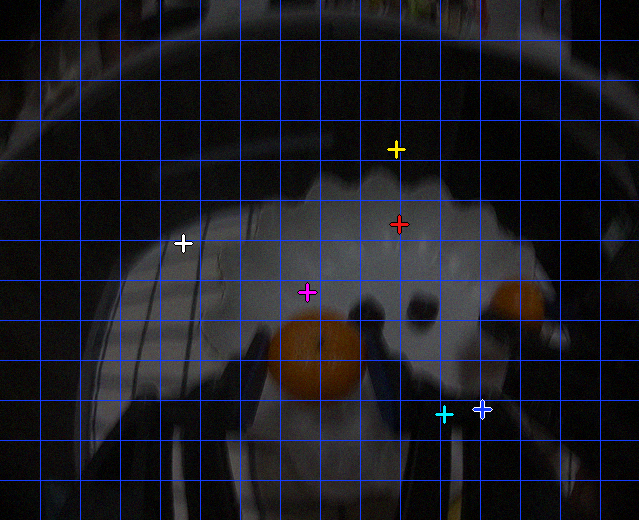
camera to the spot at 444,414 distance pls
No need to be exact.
56 mm

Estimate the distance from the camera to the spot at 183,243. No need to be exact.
297 mm

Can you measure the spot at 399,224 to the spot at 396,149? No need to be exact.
564 mm

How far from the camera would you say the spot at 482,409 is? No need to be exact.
55 mm

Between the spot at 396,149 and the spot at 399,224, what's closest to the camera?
the spot at 399,224

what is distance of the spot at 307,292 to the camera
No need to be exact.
230 mm

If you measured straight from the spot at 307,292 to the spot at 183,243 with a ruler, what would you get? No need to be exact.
194 mm

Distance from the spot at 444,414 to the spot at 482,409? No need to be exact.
15 mm

